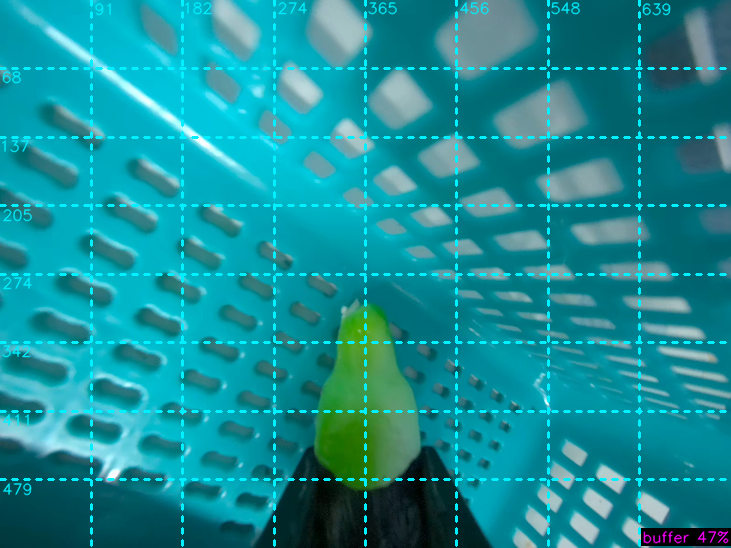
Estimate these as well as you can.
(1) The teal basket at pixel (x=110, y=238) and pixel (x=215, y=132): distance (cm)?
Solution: 3.2
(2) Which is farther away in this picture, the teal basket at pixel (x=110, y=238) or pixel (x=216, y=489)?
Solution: pixel (x=216, y=489)
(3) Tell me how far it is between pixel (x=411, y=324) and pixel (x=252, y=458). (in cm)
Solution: 6.4
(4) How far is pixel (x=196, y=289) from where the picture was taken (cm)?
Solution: 7.9
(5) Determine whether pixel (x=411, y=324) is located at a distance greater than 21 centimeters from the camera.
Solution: No
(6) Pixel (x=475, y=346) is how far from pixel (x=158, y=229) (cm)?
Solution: 11.0
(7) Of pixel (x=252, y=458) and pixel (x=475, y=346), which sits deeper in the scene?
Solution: pixel (x=475, y=346)
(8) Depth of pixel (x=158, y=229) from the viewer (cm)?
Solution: 7.3
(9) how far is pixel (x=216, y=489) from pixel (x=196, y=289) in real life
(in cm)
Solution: 5.8
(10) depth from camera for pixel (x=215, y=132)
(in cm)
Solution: 7.0
